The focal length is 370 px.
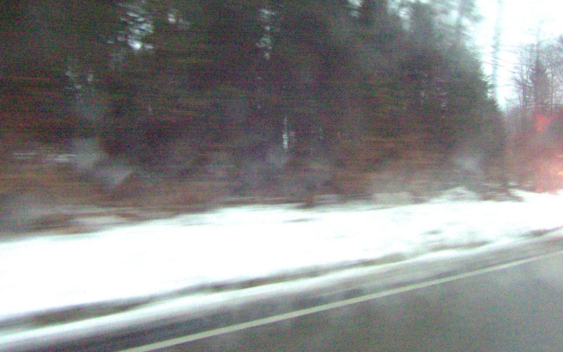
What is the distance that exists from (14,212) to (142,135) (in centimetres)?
1618

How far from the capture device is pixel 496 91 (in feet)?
63.6

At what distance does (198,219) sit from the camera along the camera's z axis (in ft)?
25.3

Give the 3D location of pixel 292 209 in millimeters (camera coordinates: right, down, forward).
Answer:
(262, 761, 8855)

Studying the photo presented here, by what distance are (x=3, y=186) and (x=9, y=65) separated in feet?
18.7

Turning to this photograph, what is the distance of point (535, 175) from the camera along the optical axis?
20399 millimetres

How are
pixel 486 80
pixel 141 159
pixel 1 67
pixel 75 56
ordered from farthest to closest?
pixel 141 159
pixel 486 80
pixel 1 67
pixel 75 56

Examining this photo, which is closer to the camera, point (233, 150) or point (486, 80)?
point (233, 150)

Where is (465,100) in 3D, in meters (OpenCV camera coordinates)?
(8.18, -3.21, 16.24)

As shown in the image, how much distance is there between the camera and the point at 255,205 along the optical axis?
8.89 m

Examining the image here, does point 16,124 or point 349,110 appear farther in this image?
point 349,110

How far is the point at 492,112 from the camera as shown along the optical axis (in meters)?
19.8

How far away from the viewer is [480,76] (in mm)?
16287

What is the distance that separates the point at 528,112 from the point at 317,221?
113ft

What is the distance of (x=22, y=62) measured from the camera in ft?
34.6

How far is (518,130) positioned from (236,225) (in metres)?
80.9

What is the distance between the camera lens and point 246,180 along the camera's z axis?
1464 centimetres

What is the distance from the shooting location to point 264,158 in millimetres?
15056

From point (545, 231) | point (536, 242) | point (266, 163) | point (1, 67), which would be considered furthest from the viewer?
point (266, 163)

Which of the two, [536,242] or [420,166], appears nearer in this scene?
[536,242]

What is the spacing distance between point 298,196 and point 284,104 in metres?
2.66

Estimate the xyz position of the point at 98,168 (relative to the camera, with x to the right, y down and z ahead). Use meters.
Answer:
(-4.95, -0.21, 10.09)

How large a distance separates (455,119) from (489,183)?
4.54m
